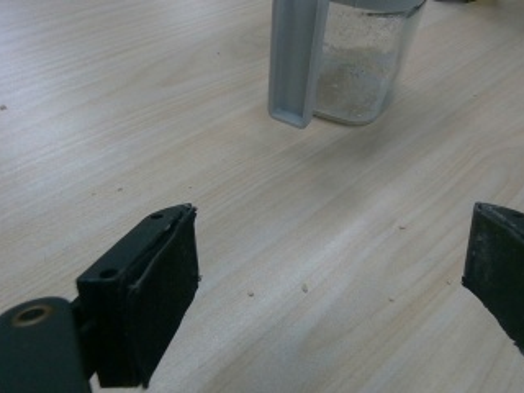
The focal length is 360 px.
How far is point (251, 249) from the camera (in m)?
0.157
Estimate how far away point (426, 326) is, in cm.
14.3
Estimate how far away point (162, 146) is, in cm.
19.1
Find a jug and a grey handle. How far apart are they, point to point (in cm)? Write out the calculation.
Jug: at (310, 82), depth ≈ 16.2 cm
Grey handle: at (298, 20), depth ≈ 14.7 cm
Difference in the image plane ≈ 2.2 cm
Depth difference = 16.2 - 14.7 = 1.5 cm
Distance = sqrt(difference in the image plane^2 + depth difference^2) = sqrt(2.2^2 + 1.5^2) = 2.7 cm
